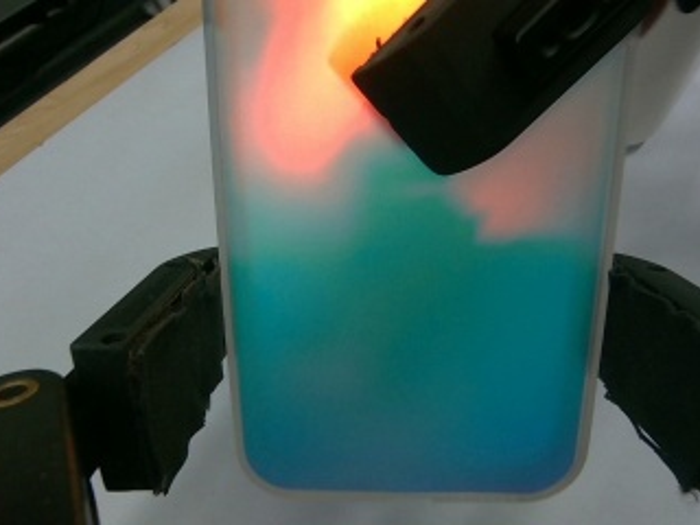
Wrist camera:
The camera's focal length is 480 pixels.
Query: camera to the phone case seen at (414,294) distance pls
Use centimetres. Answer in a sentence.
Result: From the lens, the phone case seen at (414,294) is about 8.2 centimetres away.
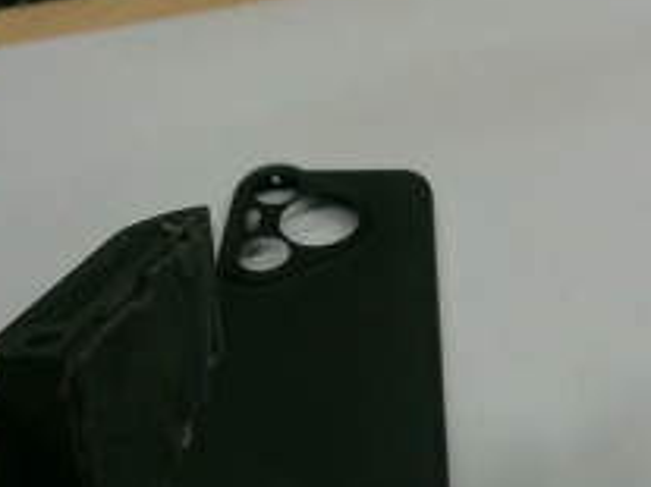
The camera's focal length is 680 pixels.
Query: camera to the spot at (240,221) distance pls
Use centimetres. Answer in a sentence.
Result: From the lens, the spot at (240,221) is about 26.1 centimetres away.
